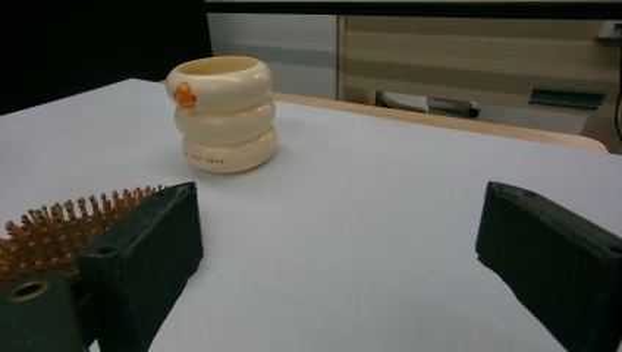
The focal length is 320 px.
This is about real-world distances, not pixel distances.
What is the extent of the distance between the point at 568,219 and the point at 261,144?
279 millimetres

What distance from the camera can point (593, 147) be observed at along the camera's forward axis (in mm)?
402

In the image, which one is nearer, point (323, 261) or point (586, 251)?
point (586, 251)

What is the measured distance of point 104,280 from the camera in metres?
0.06

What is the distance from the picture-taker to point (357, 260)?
0.22m

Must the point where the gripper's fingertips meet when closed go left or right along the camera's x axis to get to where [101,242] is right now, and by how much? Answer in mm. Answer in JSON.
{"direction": "left", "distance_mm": 52}

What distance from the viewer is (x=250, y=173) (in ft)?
1.07

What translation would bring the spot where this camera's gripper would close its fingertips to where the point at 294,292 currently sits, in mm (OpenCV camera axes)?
(-19, 67, 88)

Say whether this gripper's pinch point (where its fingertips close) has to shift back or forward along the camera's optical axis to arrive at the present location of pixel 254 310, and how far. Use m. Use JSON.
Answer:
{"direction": "forward", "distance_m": 0.078}

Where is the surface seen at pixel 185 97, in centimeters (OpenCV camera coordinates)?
(-10.8, -6.8, 27.6)

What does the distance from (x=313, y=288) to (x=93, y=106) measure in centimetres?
51.8

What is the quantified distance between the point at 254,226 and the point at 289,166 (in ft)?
0.32

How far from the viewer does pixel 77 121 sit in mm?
470

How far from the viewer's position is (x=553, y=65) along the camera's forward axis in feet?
3.75

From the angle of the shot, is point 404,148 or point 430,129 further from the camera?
point 430,129

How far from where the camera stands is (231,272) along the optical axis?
0.22 m

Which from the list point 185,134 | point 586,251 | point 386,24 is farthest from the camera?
point 386,24

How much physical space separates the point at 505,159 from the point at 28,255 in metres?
0.41

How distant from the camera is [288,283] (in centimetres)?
20.7

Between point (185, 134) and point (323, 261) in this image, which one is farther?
point (185, 134)

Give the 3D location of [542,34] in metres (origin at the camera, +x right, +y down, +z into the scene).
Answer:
(0.816, -0.497, 1.112)

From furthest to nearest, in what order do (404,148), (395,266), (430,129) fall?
(430,129) > (404,148) > (395,266)

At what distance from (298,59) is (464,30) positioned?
73.5 cm

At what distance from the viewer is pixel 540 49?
3.724 ft

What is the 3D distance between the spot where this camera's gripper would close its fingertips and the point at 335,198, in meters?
0.17

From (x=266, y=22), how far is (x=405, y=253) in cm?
157.6

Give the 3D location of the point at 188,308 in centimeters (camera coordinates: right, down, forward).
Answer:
(-7.4, 8.1, 19.3)
